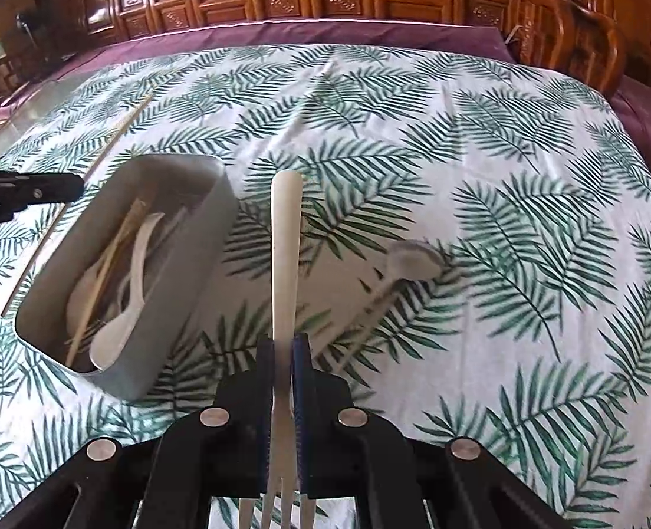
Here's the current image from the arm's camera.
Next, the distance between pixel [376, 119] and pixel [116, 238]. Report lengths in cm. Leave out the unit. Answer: 31
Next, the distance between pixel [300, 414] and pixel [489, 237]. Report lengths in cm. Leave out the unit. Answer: 26
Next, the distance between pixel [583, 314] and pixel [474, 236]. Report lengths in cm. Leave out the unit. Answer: 12
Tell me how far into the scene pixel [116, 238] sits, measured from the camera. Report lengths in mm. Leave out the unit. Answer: 294
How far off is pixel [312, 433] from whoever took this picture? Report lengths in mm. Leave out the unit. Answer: 78
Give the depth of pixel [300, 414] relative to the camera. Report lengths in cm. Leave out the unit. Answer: 8
